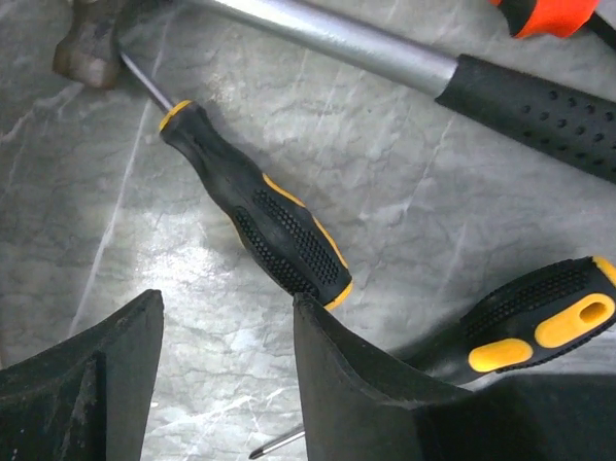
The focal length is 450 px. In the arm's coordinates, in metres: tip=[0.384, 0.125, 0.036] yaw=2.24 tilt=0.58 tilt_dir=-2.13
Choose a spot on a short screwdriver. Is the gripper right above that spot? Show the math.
Short screwdriver: pixel (260, 215)
Spot straight below the gripper: (244, 270)
Gap right in the picture ≈ 0.010 m
Gap up in the picture ≈ 0.029 m
Picture right, in the arm's axes = (cos(yaw), sin(yaw)) = (cos(2.24), sin(2.24)) = (-0.620, 0.784)
Picture up, in the arm's axes = (-sin(yaw), cos(yaw)) = (-0.784, -0.620)
Move = gap right × picture right + gap up × picture up = 0.010 × (-0.620, 0.784) + 0.029 × (-0.784, -0.620) = (-0.029, -0.010) m
Goal = tip + move = (0.384, 0.125) + (-0.029, -0.010) = (0.355, 0.115) m
Distance to move = √((-0.029)² + (-0.010)²) = 0.031 m
Lined up (within 0.02 m)? 0.031 ≥ 0.02, so no
